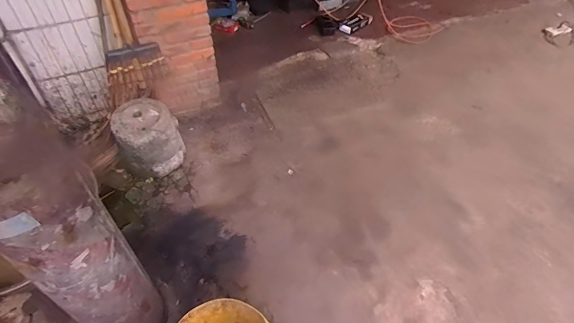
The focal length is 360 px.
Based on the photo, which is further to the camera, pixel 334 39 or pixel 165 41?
pixel 334 39

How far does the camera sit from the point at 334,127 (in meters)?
2.210

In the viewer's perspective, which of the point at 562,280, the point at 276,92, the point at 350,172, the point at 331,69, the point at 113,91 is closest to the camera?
the point at 562,280

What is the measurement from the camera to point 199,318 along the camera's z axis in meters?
1.172

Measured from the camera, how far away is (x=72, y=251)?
85.6 cm

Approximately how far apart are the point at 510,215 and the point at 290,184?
111.0cm

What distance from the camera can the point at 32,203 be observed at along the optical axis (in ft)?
2.360

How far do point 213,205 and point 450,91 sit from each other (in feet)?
6.078

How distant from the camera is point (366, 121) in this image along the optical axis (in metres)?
2.254

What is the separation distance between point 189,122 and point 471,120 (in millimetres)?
1803

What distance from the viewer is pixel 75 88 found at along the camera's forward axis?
1.928m

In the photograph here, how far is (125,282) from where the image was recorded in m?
1.098

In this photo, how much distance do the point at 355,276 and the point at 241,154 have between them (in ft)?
3.007

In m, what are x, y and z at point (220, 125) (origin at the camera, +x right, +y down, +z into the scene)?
(-0.390, -0.213, 2.118)

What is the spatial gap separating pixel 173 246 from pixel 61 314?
0.539 metres

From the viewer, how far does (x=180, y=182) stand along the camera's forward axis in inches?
73.93

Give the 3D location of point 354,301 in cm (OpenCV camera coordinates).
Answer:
(27.4, 56.8, 146.3)

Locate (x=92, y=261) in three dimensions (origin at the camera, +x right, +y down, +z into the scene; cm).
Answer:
(-49.6, 25.3, 91.8)

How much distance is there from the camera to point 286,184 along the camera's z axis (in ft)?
6.283

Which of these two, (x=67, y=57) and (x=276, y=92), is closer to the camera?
(x=67, y=57)

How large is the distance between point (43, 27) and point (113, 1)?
37.2cm

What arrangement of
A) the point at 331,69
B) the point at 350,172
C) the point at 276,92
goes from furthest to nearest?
the point at 331,69, the point at 276,92, the point at 350,172

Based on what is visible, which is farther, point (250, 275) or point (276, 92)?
point (276, 92)
